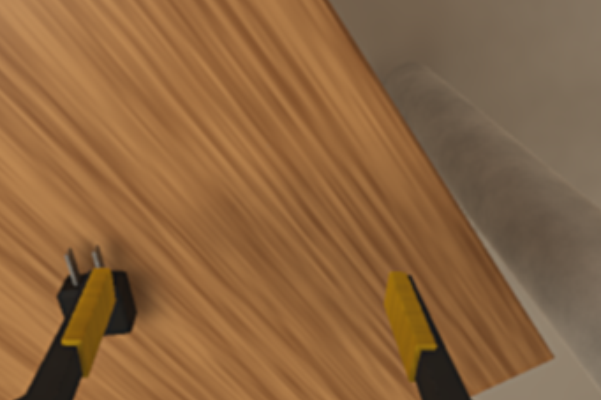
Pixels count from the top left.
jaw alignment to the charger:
Left 59 millimetres, down 40 millimetres
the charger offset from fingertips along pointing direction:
43 millimetres
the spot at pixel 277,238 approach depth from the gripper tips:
60 millimetres
